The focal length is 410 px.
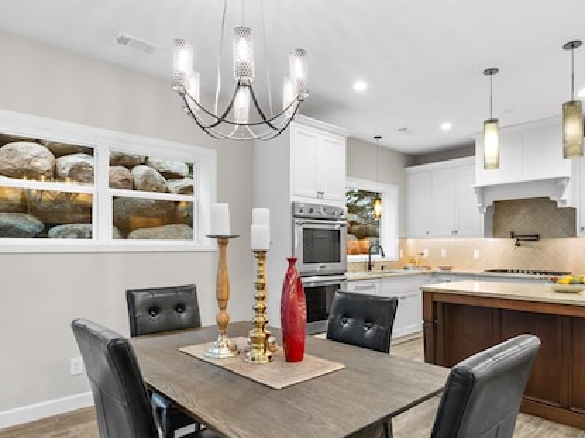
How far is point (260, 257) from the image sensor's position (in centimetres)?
176

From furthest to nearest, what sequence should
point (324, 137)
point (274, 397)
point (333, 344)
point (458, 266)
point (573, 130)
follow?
1. point (458, 266)
2. point (324, 137)
3. point (573, 130)
4. point (333, 344)
5. point (274, 397)

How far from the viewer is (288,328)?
167 centimetres

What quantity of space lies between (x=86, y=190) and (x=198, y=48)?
1424 mm

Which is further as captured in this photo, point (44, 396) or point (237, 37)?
point (44, 396)

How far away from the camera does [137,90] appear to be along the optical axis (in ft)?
11.8

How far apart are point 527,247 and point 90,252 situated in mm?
5117

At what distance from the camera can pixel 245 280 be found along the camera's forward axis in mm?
4101

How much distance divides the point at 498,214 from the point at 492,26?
3.48 metres

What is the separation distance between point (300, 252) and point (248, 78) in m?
2.26

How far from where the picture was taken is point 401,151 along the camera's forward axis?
635cm

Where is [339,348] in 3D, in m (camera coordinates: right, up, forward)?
(0.23, -0.62, 1.94)

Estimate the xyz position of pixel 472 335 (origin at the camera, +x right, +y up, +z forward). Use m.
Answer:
(1.48, -0.96, 3.25)

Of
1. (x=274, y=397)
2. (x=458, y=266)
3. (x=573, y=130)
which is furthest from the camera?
(x=458, y=266)

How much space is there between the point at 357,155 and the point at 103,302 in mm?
3677

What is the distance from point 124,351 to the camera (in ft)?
3.70

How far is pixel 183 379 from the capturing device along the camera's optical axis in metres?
1.53

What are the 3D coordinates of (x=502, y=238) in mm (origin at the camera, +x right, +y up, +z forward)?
(2920, -279, 5570)

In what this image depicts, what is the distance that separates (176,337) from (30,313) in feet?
4.80

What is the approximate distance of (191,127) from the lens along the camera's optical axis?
387 centimetres

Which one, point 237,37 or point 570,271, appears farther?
point 570,271

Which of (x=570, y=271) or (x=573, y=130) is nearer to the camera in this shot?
(x=573, y=130)

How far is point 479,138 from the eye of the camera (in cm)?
524
